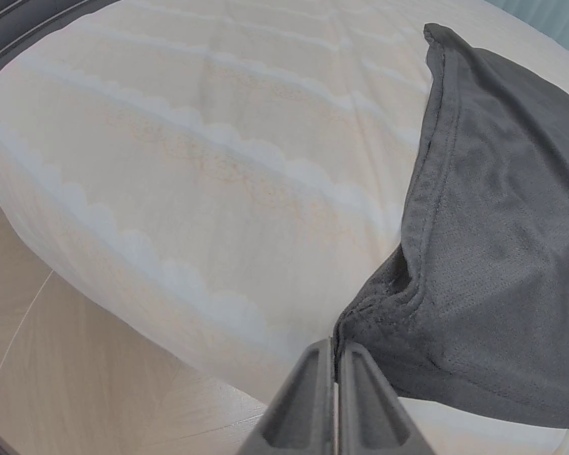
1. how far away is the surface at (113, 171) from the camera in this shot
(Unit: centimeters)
Somewhere near 13.6 cm.
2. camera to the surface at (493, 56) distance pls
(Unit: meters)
Approximately 0.219 m.
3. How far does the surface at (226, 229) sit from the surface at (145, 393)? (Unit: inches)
Around 21.4 in.
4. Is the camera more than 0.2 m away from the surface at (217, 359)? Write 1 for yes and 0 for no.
0
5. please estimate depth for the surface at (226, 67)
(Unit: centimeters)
18.5 cm.
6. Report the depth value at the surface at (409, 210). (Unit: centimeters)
Its depth is about 12.4 cm.
